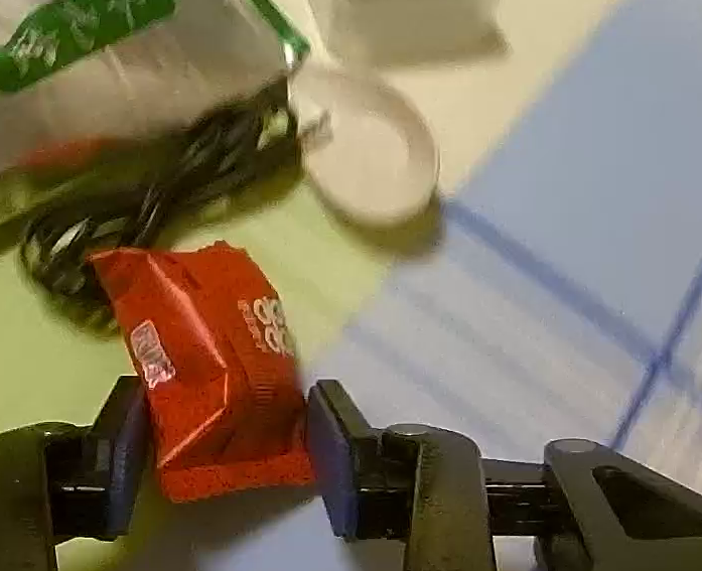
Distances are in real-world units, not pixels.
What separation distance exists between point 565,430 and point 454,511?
11.2 centimetres

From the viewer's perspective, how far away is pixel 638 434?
0.608 feet

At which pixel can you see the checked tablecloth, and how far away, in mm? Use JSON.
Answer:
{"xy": [633, 86], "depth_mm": 243}

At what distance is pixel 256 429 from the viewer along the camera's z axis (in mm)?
132

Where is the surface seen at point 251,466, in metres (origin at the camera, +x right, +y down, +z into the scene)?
(-0.017, 0.033, 0.133)

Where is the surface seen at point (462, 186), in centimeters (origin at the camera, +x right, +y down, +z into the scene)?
(3.2, -2.7, 21.2)

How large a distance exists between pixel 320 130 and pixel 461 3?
62 mm

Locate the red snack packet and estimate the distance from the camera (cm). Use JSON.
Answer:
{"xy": [220, 378], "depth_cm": 12.9}

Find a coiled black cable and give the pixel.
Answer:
(149, 206)

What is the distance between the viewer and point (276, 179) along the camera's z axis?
0.671 ft

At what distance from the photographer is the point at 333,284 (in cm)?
19.2

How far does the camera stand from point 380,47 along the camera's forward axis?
0.227 meters

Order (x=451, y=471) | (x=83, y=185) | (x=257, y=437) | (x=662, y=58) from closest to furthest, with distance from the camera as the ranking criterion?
(x=451, y=471)
(x=257, y=437)
(x=83, y=185)
(x=662, y=58)

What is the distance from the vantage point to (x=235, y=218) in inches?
7.75

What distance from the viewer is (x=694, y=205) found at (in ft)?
0.731

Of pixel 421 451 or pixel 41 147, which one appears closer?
pixel 421 451

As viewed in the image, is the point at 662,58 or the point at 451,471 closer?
the point at 451,471

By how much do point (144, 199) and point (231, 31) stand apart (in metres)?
0.052

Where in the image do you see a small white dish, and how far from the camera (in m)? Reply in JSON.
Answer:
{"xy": [371, 151], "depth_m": 0.207}

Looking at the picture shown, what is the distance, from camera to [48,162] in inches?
6.82

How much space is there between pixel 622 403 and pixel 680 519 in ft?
0.378
